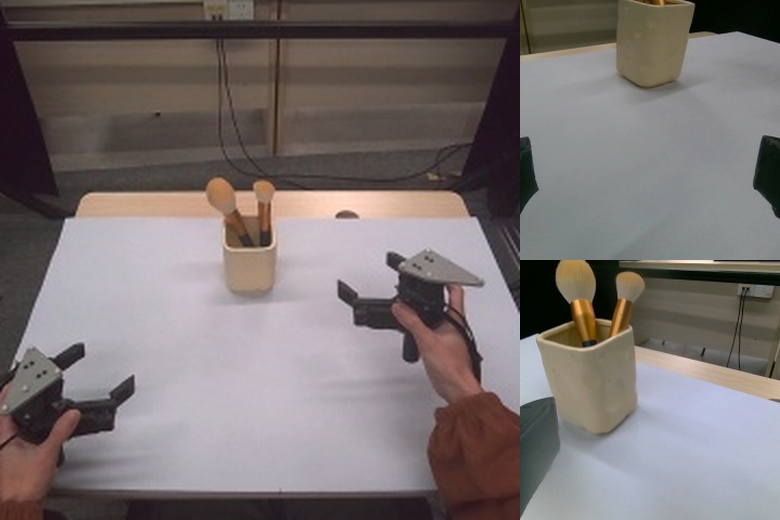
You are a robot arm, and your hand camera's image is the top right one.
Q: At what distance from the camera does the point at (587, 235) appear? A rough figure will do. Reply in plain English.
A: The point at (587, 235) is at a depth of 0.15 m.
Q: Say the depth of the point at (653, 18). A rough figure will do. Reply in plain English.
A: The depth of the point at (653, 18) is 0.28 m.
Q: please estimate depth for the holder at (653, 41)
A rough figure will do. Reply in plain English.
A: Looking through the camera, the holder at (653, 41) is about 0.30 m away.
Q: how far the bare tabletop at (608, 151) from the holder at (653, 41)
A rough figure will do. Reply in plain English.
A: Measured in 3D, the distance from the bare tabletop at (608, 151) to the holder at (653, 41) is 0.16 m.
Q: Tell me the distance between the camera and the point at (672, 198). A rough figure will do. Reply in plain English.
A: The distance between the lens and the point at (672, 198) is 0.19 m.
